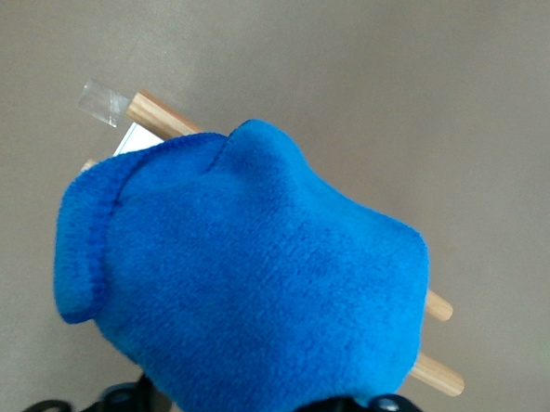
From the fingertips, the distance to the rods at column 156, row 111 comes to 11.9 centimetres.
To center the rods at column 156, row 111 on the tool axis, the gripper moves 3.4 centimetres to the left and 11.4 centimetres up.
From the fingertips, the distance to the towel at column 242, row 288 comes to 7.1 centimetres.
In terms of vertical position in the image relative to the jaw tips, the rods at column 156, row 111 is further up.
